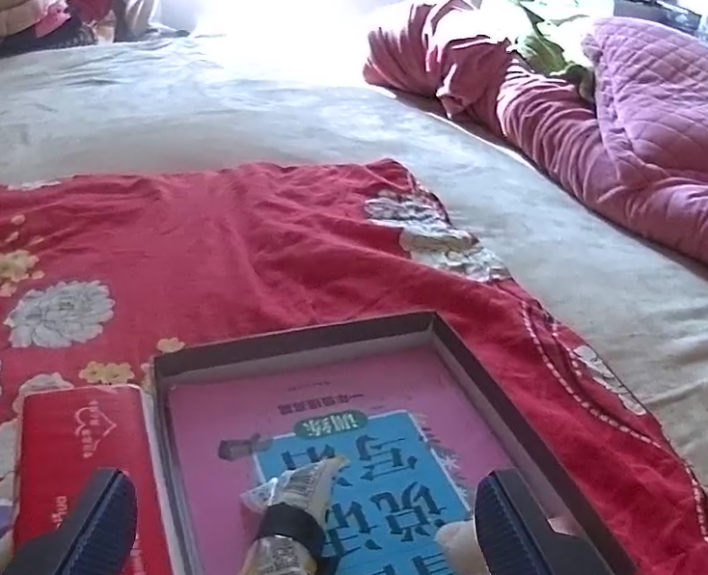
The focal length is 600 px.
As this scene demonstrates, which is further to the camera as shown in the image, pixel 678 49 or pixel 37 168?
pixel 678 49

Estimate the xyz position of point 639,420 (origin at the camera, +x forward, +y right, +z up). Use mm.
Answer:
(412, 220, -98)

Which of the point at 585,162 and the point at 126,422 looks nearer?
the point at 126,422

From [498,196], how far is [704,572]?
583 mm

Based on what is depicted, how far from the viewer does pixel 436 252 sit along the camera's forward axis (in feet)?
2.072

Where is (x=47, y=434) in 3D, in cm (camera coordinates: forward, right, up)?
(26.4, -15.3, -7.3)

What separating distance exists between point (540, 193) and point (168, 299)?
0.548 m

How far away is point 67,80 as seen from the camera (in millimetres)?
1278

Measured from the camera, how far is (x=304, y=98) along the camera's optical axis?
3.716ft

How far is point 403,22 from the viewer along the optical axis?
113.5 cm

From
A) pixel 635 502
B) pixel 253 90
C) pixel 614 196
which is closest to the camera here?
pixel 635 502

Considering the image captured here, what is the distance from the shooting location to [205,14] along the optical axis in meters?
2.669

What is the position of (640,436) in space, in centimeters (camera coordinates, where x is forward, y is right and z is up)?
(39.6, 21.4, -10.7)

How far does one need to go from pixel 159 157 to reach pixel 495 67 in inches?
24.04

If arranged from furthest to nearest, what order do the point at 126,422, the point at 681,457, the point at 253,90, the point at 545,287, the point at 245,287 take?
the point at 253,90 → the point at 545,287 → the point at 245,287 → the point at 681,457 → the point at 126,422

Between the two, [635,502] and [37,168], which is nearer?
[635,502]

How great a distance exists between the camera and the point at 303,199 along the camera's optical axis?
0.713m

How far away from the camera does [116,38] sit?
2.342 metres

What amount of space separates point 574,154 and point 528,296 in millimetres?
371

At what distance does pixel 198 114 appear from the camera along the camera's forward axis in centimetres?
102.3

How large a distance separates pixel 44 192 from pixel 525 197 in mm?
636

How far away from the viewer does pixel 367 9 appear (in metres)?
2.910

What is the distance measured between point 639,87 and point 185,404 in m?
0.882
